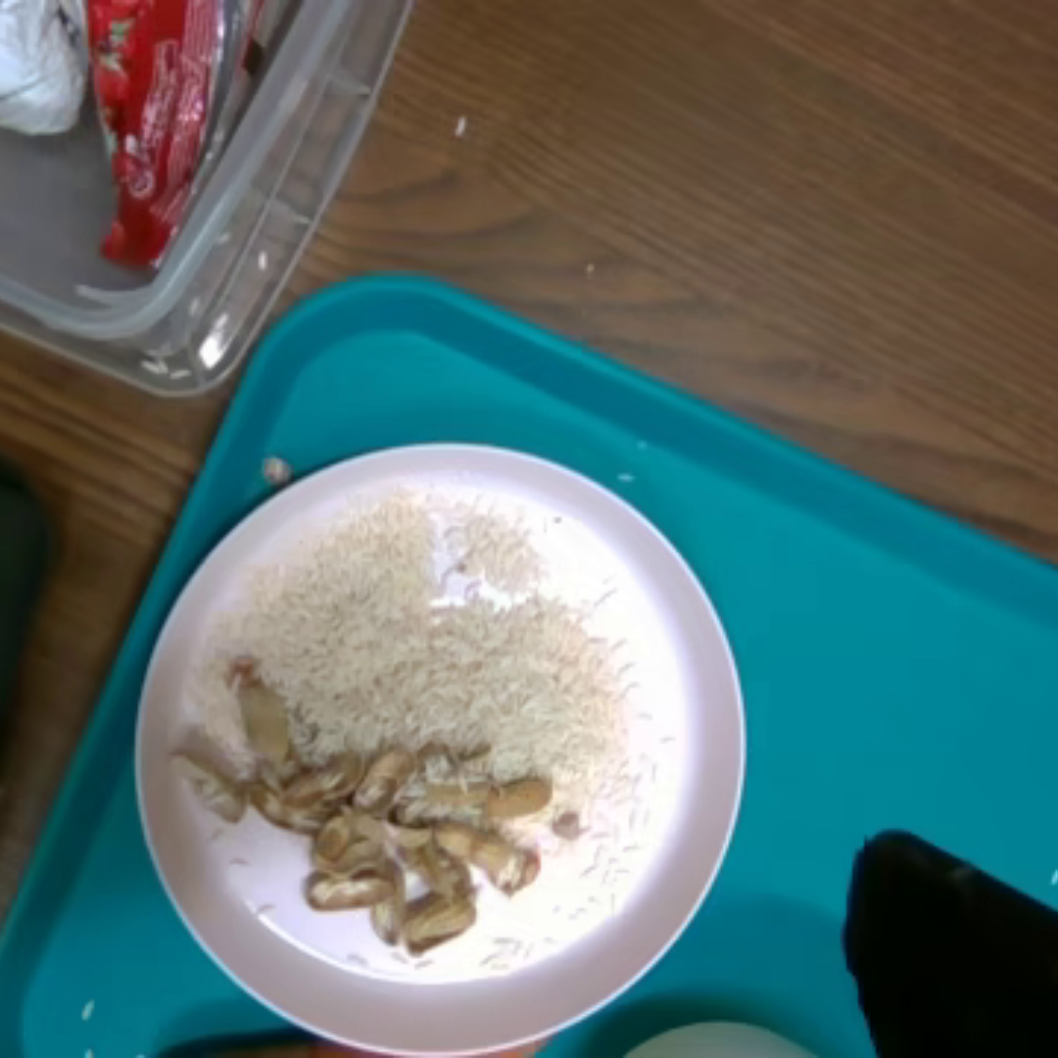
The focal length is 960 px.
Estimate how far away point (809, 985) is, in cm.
32.1
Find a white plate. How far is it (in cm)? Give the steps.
Location: (548, 959)
Endpoints: (136, 749), (742, 749)
Apparent size = 742 - 136 = 606 px
True size ≈ 18.6 cm
Depth = focal length * true size / apparent size = 960 * 18.6 / 606 = 29.5 cm
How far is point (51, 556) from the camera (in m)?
0.298
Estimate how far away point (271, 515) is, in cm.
29.0
